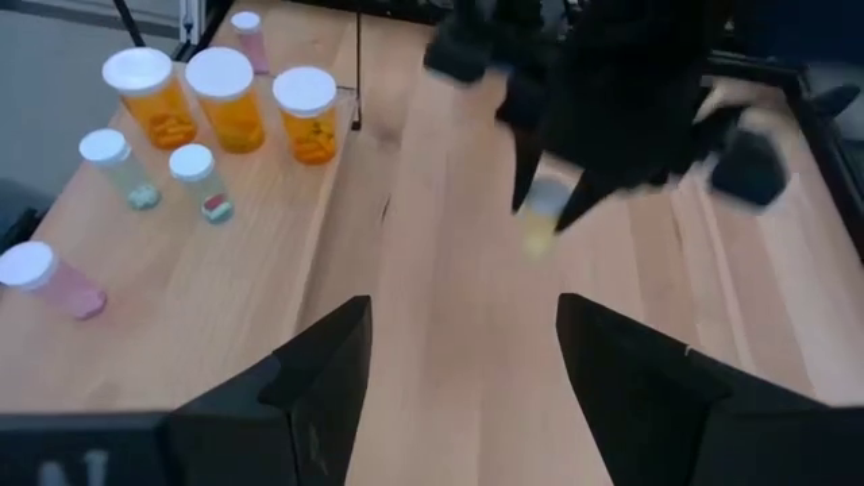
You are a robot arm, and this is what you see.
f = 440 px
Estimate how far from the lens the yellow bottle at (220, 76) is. Approximately 0.314 m.
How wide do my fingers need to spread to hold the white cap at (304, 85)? Approximately 0.044 m.
